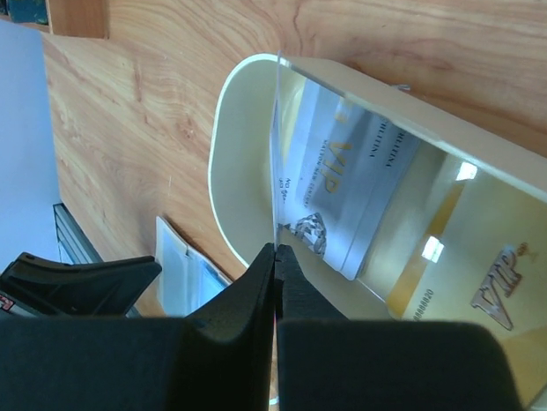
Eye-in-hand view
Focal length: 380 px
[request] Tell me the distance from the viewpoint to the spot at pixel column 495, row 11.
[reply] approx. 12.4 cm
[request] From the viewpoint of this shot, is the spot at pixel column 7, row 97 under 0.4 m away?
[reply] no
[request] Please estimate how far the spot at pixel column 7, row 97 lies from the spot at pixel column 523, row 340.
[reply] approx. 69.9 cm
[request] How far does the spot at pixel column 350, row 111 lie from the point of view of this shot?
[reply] approx. 16.4 cm
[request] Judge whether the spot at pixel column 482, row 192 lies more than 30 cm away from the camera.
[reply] no
